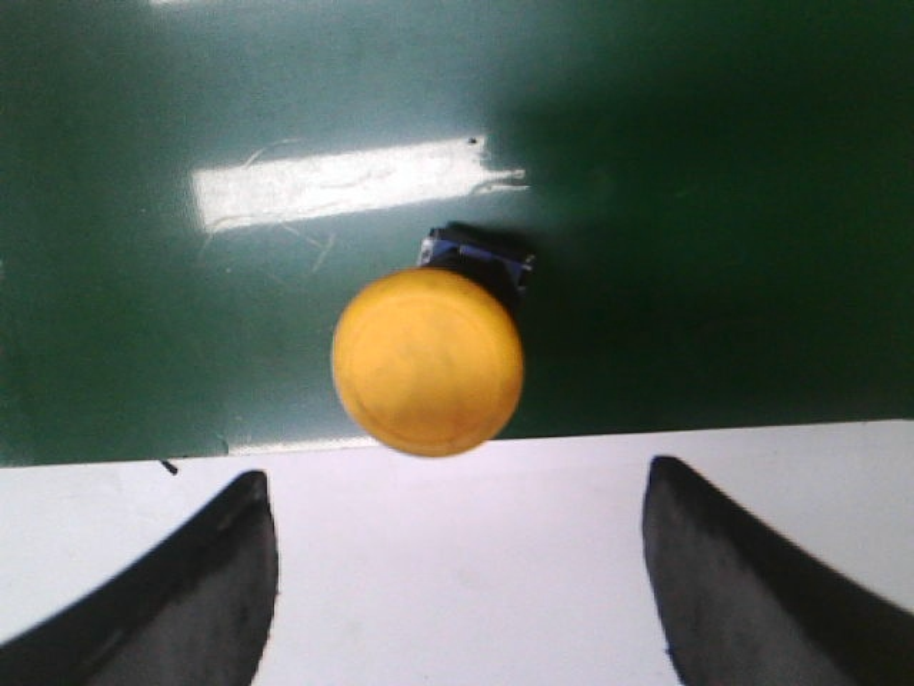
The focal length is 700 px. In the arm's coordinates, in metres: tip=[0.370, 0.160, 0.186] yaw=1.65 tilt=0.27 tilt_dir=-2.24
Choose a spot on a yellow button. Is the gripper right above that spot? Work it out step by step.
Yellow button: pixel (426, 346)
Spot straight below the gripper: (531, 377)
Gap right in the image ≈ -0.014 m
Gap up in the image ≈ 0.023 m
Image right, in the arm's axes = (cos(yaw), sin(yaw)) = (cos(1.65), sin(1.65)) = (-0.079, 0.997)
Image up, in the arm's axes = (-sin(yaw), cos(yaw)) = (-0.997, -0.079)
Move = gap right * image right + gap up * image up = -0.014 * (-0.079, 0.997) + 0.023 * (-0.997, -0.079) = (-0.022, -0.016) m
New position = tip + move = (0.370, 0.160) + (-0.022, -0.016) = (0.348, 0.144) m
Length of the move = sqrt((-0.022)^2 + (-0.016)^2) = 0.027 m
Lined up (within 0.02 m)? 0.027 >= 0.02, so no
